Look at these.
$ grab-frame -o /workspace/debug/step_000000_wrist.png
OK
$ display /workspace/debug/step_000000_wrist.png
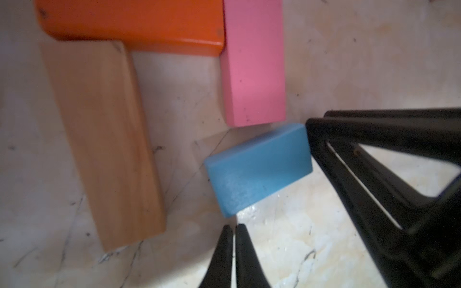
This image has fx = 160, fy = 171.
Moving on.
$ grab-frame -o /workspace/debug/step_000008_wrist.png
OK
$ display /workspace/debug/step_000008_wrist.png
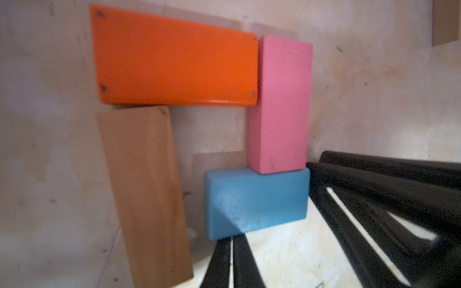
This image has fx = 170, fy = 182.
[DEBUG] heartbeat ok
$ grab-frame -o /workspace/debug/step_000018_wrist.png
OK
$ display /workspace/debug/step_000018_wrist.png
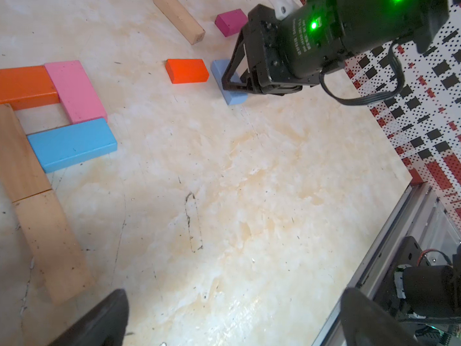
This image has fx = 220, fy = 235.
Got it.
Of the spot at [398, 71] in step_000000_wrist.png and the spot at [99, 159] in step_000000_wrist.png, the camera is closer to the spot at [99, 159] in step_000000_wrist.png.
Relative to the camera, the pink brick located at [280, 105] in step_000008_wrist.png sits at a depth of 8 cm.
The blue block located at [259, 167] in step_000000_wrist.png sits 8 cm from the camera.
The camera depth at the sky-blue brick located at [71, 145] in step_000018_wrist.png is 19 cm.
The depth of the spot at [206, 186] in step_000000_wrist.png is 9 cm.
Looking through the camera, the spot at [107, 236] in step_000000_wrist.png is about 7 cm away.
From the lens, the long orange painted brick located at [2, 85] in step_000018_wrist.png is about 18 cm away.
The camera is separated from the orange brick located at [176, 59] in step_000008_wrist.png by 6 cm.
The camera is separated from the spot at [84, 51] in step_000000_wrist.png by 6 cm.
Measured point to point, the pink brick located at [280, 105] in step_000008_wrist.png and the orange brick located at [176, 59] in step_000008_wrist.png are 5 cm apart.
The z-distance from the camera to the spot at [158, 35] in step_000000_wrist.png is 6 cm.
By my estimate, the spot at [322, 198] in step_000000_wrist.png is 12 cm from the camera.
